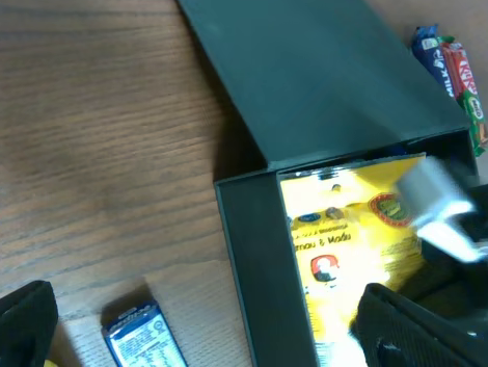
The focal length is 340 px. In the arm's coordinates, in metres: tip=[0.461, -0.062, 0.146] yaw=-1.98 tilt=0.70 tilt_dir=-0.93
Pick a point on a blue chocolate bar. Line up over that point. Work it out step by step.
Blue chocolate bar: at (140, 340)
Going straight down, the gripper lands at: (118, 254)
Offset right in the image ≈ 0.013 m
Offset up in the image ≈ -0.052 m
Image right, in the arm's axes = (cos(yaw), sin(yaw)) = (cos(-1.98), sin(-1.98)) = (-0.398, -0.917)
Image up, in the arm's axes = (-sin(yaw), cos(yaw)) = (0.917, -0.398)
Move = offset right × image right + offset up × image up = 0.013 × (-0.398, -0.917) + (-0.052) × (0.917, -0.398) = (-0.053, 0.009) m
Goal = tip + move = (0.461, -0.062) + (-0.053, 0.009) = (0.408, -0.053) m
Length of the move = √((-0.053)² + 0.009²) = 0.054 m
Already lined up (within 0.02 m)? 0.054 ≥ 0.02, so no
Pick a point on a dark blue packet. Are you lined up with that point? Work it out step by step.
Dark blue packet: at (426, 46)
Going straight down, the gripper lands at: (118, 254)
Offset right in the image ≈ 0.308 m
Offset up in the image ≈ 0.212 m
Image right, in the arm's axes = (cos(yaw), sin(yaw)) = (cos(-1.98), sin(-1.98)) = (-0.398, -0.917)
Image up, in the arm's axes = (-sin(yaw), cos(yaw)) = (0.917, -0.398)
Move = offset right × image right + offset up × image up = 0.308 × (-0.398, -0.917) + 0.212 × (0.917, -0.398) = (0.072, -0.367) m
Goal = tip + move = (0.461, -0.062) + (0.072, -0.367) = (0.533, -0.429) m
Length of the move = √(0.072² + (-0.367)²) = 0.374 m
Lined up (within 0.02 m)? 0.374 ≥ 0.02, so no
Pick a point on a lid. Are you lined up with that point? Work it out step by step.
Lid: at (333, 92)
Going straight down, the gripper lands at: (118, 254)
Offset right in the image ≈ 0.141 m
Offset up in the image ≈ 0.119 m
Image right, in the arm's axes = (cos(yaw), sin(yaw)) = (cos(-1.98), sin(-1.98)) = (-0.398, -0.917)
Image up, in the arm's axes = (-sin(yaw), cos(yaw)) = (0.917, -0.398)
Move = offset right × image right + offset up × image up = 0.141 × (-0.398, -0.917) + 0.119 × (0.917, -0.398) = (0.053, -0.177) m
Goal = tip + move = (0.461, -0.062) + (0.053, -0.177) = (0.514, -0.239) m
Length of the move = √(0.053² + (-0.177)²) = 0.185 m
Lined up (within 0.02 m)? 0.185 ≥ 0.02, so no
